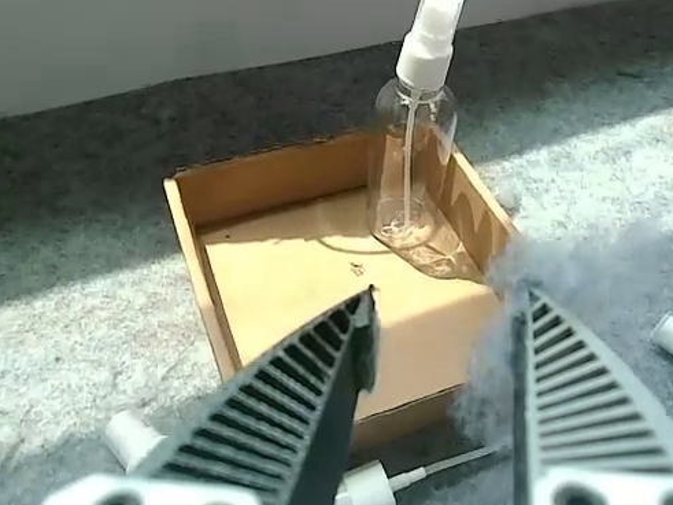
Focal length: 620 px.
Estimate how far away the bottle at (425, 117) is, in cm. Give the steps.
Physical size ≈ 3.9 cm
Edges: (376, 111), (455, 121)
Size in pixels = sqrt((455 - 376)^2 + (121 - 111)^2) = 80 px
Distance = focal length * physical size / size in pixels = 620 * 3.9 / 80 = 30.2 cm
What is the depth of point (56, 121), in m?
0.39
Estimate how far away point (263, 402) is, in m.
0.10
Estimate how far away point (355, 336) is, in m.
0.12
